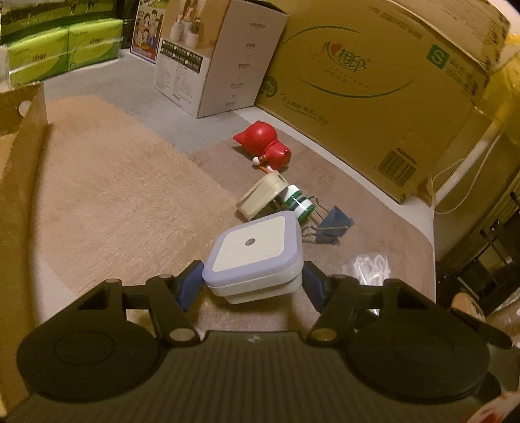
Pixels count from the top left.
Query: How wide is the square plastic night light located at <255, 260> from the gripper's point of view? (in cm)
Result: 6.1 centimetres.
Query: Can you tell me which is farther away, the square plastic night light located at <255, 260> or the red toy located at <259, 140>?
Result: The red toy.
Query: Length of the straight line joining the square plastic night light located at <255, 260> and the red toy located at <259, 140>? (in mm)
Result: 189 millimetres.
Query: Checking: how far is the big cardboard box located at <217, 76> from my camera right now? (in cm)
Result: 29.8 centimetres.
